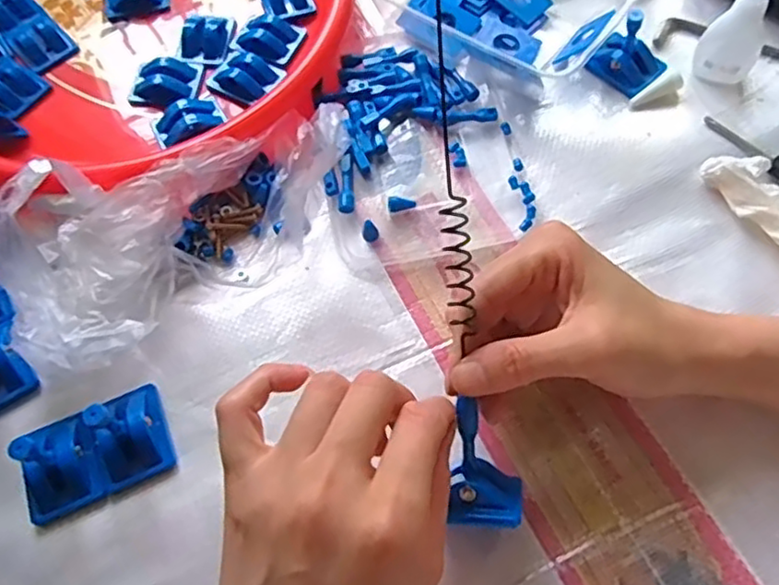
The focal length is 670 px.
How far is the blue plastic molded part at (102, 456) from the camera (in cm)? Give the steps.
Edges: (24, 487), (168, 424)
Physical size: about 7.3 cm
Size in the image = sqrt((168 - 24)^2 + (487 - 424)^2) = 157 px
Distance from the camera = focal length * physical size / size in the image = 670 * 7.3 / 157 = 31.2 cm
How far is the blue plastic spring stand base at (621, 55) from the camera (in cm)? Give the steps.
Edges: (641, 13), (587, 71)
Physical size: about 5.0 cm
Size in the image = sqrt((641 - 587)^2 + (71 - 13)^2) = 79 px
Distance from the camera = focal length * physical size / size in the image = 670 * 5.0 / 79 = 42.4 cm
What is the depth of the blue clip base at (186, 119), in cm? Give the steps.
Edges: (155, 136), (220, 107)
Physical size: about 4.4 cm
Size in the image = sqrt((220 - 155)^2 + (136 - 107)^2) = 71 px
Distance from the camera = focal length * physical size / size in the image = 670 * 4.4 / 71 = 41.5 cm
